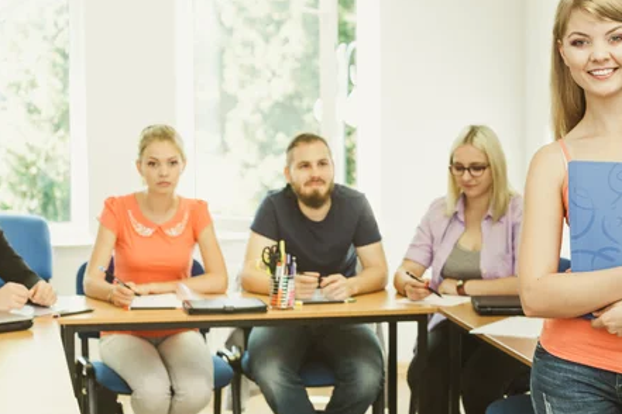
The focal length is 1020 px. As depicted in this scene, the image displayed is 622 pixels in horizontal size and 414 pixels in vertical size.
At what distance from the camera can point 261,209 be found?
389cm

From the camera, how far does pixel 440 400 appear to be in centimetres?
360

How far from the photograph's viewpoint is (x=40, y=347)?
9.28 feet

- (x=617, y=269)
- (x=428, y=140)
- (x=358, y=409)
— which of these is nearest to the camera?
(x=617, y=269)

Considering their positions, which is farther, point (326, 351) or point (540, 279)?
point (326, 351)

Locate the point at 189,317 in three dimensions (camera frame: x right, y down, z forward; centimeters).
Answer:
(-40, 36, 337)

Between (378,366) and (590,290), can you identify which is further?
(378,366)

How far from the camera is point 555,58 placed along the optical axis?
1.79 metres

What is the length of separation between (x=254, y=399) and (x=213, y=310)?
6.59 feet

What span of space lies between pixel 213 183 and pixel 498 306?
2788 mm

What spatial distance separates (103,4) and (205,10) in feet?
2.09

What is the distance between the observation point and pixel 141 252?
3868 millimetres

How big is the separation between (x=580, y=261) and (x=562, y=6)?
16.9 inches

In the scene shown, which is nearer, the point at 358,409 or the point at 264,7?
the point at 358,409

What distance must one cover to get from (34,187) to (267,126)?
52.8 inches

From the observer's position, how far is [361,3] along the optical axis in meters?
5.70

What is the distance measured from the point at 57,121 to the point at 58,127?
0.03 metres

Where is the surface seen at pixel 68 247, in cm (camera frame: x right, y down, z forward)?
(-125, 21, 525)

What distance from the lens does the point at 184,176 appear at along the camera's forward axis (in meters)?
5.75

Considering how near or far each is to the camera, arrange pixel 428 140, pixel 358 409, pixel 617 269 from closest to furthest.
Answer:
1. pixel 617 269
2. pixel 358 409
3. pixel 428 140

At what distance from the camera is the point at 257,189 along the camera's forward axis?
585cm

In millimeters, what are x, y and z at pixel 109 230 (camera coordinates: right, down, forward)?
(-763, 88, 3866)

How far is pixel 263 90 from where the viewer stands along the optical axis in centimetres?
581
